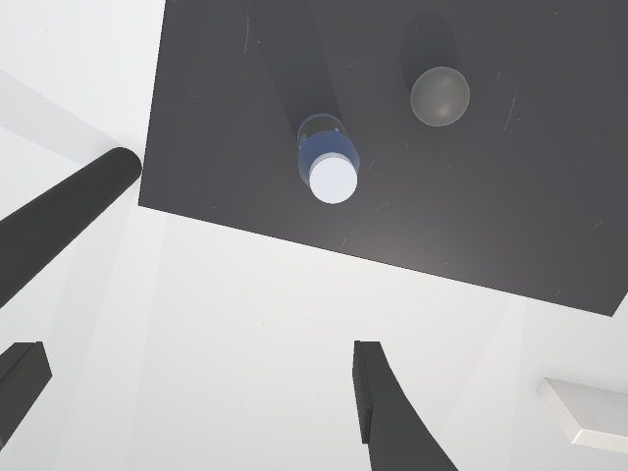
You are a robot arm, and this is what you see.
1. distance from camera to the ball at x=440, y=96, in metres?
0.351
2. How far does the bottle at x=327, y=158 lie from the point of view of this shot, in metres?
0.283
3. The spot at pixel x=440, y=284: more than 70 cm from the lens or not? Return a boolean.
True
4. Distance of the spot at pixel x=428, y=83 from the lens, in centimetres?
35.5
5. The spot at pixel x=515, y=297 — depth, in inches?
51.0
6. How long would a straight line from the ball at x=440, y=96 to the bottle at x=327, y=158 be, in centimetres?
12.6
